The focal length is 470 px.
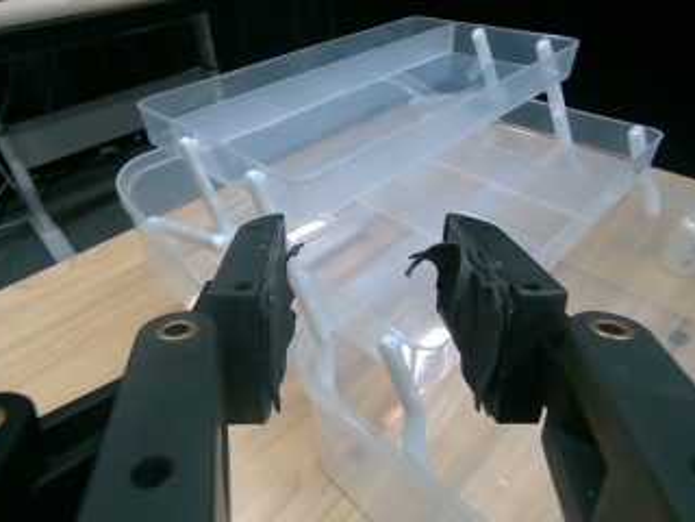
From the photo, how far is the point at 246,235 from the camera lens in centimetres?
10.5

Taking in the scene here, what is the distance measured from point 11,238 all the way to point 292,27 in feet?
5.477

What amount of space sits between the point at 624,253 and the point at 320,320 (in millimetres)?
375

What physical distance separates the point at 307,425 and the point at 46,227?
5.298 feet

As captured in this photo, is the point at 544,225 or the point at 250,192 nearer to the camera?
the point at 250,192

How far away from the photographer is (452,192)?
34.3cm

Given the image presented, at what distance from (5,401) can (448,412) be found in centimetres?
31.5

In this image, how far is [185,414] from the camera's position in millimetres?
57

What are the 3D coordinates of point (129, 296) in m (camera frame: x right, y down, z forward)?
(-0.206, 0.034, 0.435)

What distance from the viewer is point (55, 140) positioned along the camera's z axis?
1525mm

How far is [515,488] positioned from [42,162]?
173.1 cm

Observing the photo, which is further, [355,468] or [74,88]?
[74,88]

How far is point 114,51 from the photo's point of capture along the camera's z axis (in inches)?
70.61

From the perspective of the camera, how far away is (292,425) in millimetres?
332

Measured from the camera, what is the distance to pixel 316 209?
216mm

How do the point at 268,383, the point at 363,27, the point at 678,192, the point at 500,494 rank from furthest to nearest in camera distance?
1. the point at 363,27
2. the point at 678,192
3. the point at 500,494
4. the point at 268,383

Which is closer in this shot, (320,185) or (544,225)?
(320,185)

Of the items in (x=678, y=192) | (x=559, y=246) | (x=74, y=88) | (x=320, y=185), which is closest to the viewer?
(x=320, y=185)

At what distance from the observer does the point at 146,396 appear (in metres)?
0.060

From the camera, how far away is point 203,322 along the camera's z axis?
0.075 m

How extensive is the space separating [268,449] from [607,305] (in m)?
0.312

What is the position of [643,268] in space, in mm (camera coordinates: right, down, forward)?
(282, 7, 458)

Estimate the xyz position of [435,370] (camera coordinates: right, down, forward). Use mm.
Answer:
(38, 48, 207)
